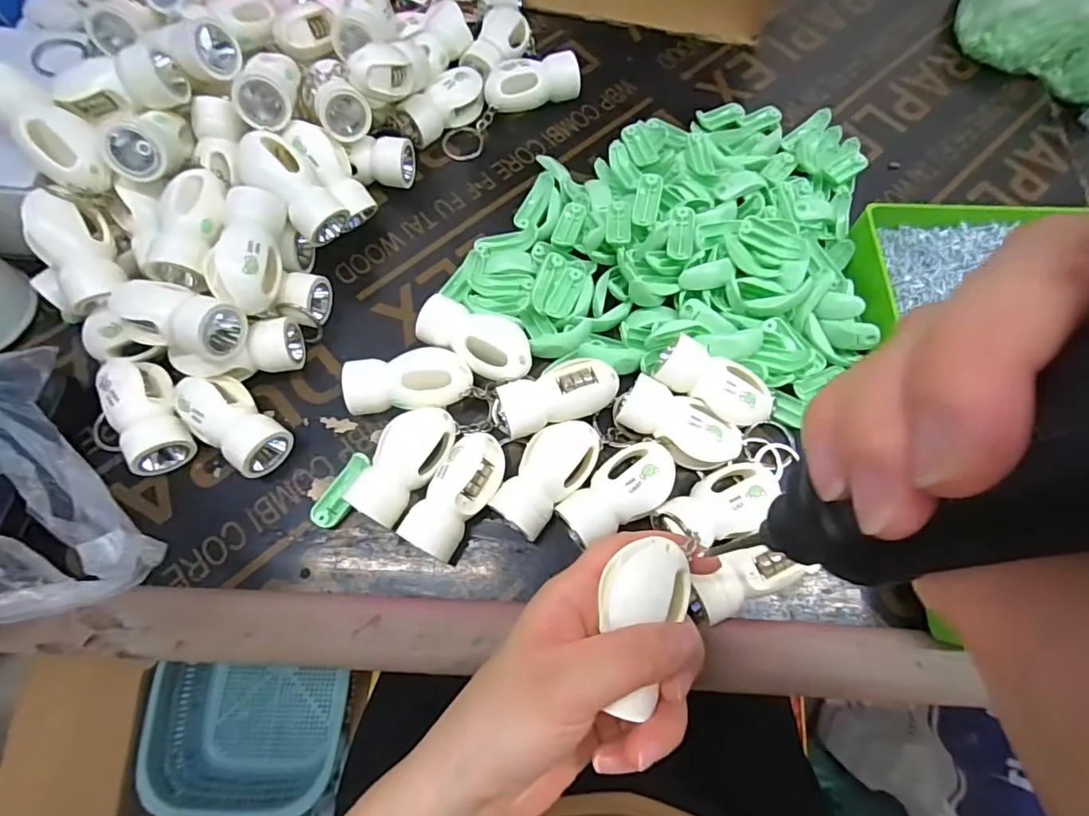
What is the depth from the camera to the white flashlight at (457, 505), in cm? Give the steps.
Edge pixels: (494, 437), (420, 549)
Physical size parallel to the image plane ≈ 6.9 cm
Size in the image = √((494 - 420)² + (549 - 437)²) = 134 px
Focal length ≈ 530 px
Distance = focal length × physical size / size in the image = 530 × 6.9 / 134 = 27.3 cm
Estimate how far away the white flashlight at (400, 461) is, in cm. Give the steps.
Edge pixels: (440, 408), (369, 518)
Physical size parallel to the image plane ≈ 6.9 cm
Size in the image = √((440 - 369)² + (518 - 408)²) = 131 px
Distance = focal length × physical size / size in the image = 530 × 6.9 / 131 = 27.9 cm
